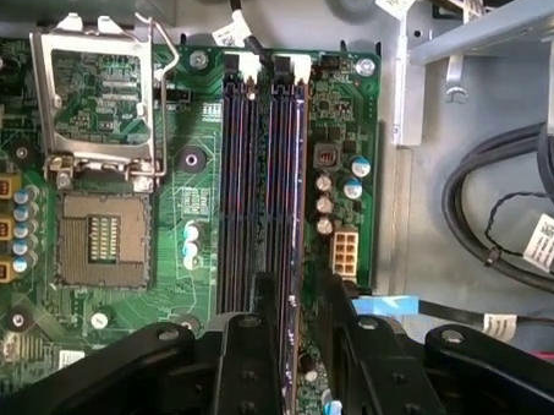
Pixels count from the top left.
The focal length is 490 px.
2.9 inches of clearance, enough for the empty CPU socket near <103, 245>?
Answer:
yes
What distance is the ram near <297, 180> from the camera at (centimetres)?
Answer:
20.0 centimetres
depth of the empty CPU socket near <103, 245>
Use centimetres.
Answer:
21.3 centimetres
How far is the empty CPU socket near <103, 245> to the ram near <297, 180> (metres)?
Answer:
0.091 metres
